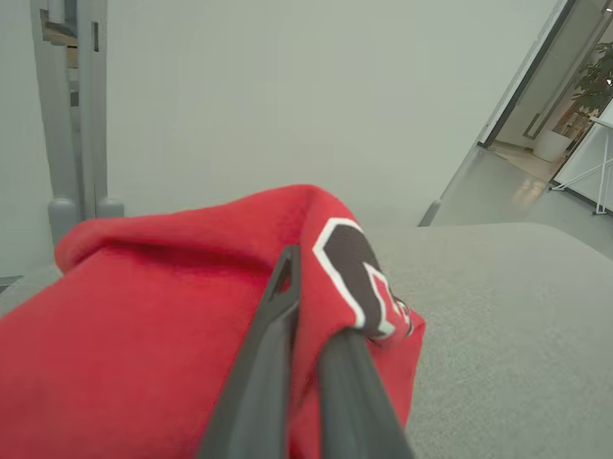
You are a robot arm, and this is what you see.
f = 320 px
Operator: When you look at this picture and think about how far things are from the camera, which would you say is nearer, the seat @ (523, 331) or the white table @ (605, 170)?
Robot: The seat.
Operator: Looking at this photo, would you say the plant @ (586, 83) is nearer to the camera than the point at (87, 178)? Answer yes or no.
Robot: No.
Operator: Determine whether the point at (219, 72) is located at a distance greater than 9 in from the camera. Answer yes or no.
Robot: Yes.
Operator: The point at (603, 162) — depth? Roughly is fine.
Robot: 2.56 m.
